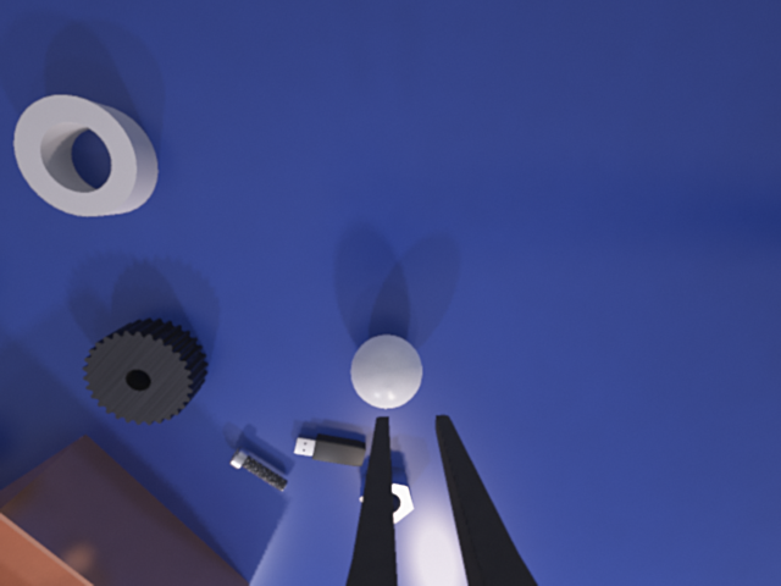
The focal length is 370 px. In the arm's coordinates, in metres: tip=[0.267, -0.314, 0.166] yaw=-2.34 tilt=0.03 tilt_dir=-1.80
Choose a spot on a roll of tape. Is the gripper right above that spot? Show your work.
Roll of tape: at (56, 170)
Where the gripper would land: (390, 311)
Gap right in the picture: about -0.167 m
Gap up in the picture: about 0.083 m
Picture right, in the arm's axes = (cos(yaw), sin(yaw)) = (cos(-2.34), sin(-2.34)) = (-0.696, -0.718)
Picture up, in the arm's axes = (-sin(yaw), cos(yaw)) = (0.718, -0.696)
Move = gap right * picture right + gap up * picture up = -0.167 * (-0.696, -0.718) + 0.083 * (0.718, -0.696) = (0.176, 0.062) m
Goal = tip + move = (0.267, -0.314) + (0.176, 0.062) = (0.443, -0.252) m
Distance to move = sqrt(0.176^2 + 0.062^2) = 0.187 m
Lined up (within 0.02 m)? 0.187 >= 0.02, so no
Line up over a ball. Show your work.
Ball: at (386, 371)
Where the gripper would land: (390, 311)
Gap right in the picture: about -0.006 m
Gap up in the picture: about -0.020 m
Picture right, in the arm's axes = (cos(yaw), sin(yaw)) = (cos(-2.34), sin(-2.34)) = (-0.696, -0.718)
Picture up, in the arm's axes = (-sin(yaw), cos(yaw)) = (0.718, -0.696)
Move = gap right * picture right + gap up * picture up = -0.006 * (-0.696, -0.718) + (-0.020) * (0.718, -0.696) = (-0.010, 0.018) m
Goal = tip + move = (0.267, -0.314) + (-0.010, 0.018) = (0.257, -0.296) m
Distance to move = sqrt((-0.010)^2 + 0.018^2) = 0.021 m
Lined up before moving (within 0.02 m)? 0.021 >= 0.02, so no
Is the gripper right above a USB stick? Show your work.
USB stick: at (332, 449)
Where the gripper would land: (390, 311)
Gap right in the picture: about -0.040 m
Gap up in the picture: about -0.093 m
Picture right, in the arm's axes = (cos(yaw), sin(yaw)) = (cos(-2.34), sin(-2.34)) = (-0.696, -0.718)
Picture up, in the arm's axes = (-sin(yaw), cos(yaw)) = (0.718, -0.696)
Move = gap right * picture right + gap up * picture up = -0.040 * (-0.696, -0.718) + (-0.093) * (0.718, -0.696) = (-0.039, 0.093) m
Goal = tip + move = (0.267, -0.314) + (-0.039, 0.093) = (0.228, -0.221) m
Distance to move = sqrt((-0.039)^2 + 0.093^2) = 0.101 m
Lined up (within 0.02 m)? 0.101 >= 0.02, so no
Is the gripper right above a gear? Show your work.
Gear: at (154, 355)
Where the gripper would land: (390, 311)
Gap right in the picture: about -0.132 m
Gap up in the picture: about -0.014 m
Picture right, in the arm's axes = (cos(yaw), sin(yaw)) = (cos(-2.34), sin(-2.34)) = (-0.696, -0.718)
Picture up, in the arm's axes = (-sin(yaw), cos(yaw)) = (0.718, -0.696)
Move = gap right * picture right + gap up * picture up = -0.132 * (-0.696, -0.718) + (-0.014) * (0.718, -0.696) = (0.082, 0.105) m
Goal = tip + move = (0.267, -0.314) + (0.082, 0.105) = (0.349, -0.209) m
Distance to move = sqrt(0.082^2 + 0.105^2) = 0.133 m
Lined up (within 0.02 m)? 0.133 >= 0.02, so no
